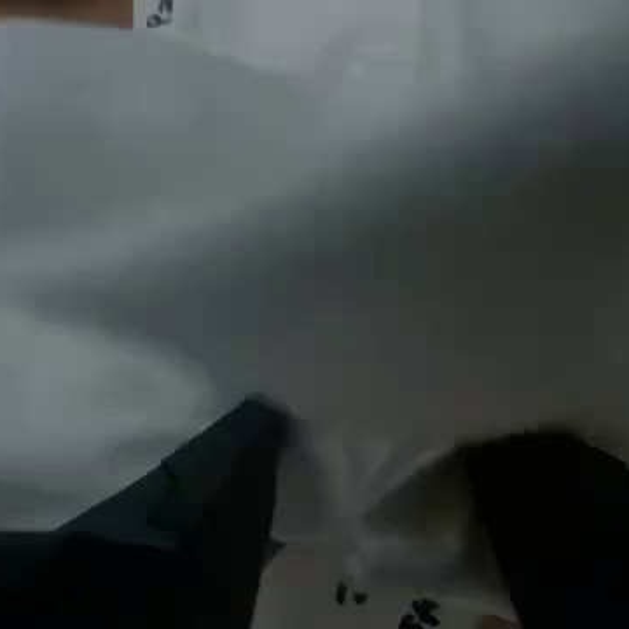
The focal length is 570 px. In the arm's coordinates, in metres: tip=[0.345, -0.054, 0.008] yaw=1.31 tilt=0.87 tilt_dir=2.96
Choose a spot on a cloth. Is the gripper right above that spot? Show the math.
Cloth: at (366, 481)
Spot straight below the gripper: (370, 413)
Offset right in the picture ≈ -0.001 m
Offset up in the picture ≈ -0.014 m
Picture right, in the arm's axes = (cos(yaw), sin(yaw)) = (cos(1.31), sin(1.31)) = (0.258, 0.966)
Picture up, in the arm's axes = (-sin(yaw), cos(yaw)) = (-0.966, 0.258)
Move = offset right * picture right + offset up * picture up = -0.001 * (0.258, 0.966) + (-0.014) * (-0.966, 0.258) = (0.013, -0.005) m
Goal = tip + move = (0.345, -0.054) + (0.013, -0.005) = (0.358, -0.059) m
Distance to move = sqrt(0.013^2 + (-0.005)^2) = 0.014 m
Lined up (within 0.02 m)? 0.014 < 0.02, so yes
